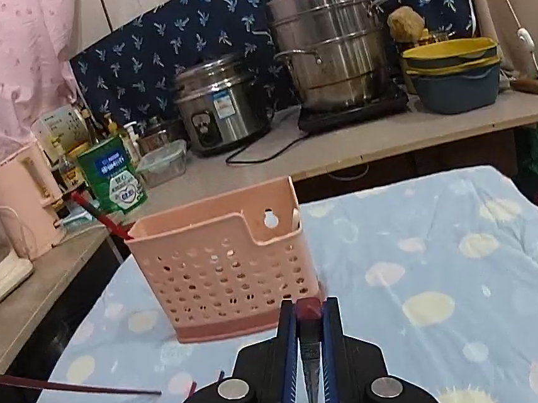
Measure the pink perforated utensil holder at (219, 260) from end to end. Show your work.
Physical size ≈ 15.8 cm
Opposite edges: (205, 199), (244, 334)
Size in the image = √((244 - 205)² + (334 - 199)²) = 141 px
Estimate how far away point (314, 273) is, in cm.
42.1
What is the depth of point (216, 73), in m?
1.00
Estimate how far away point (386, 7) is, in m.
1.02
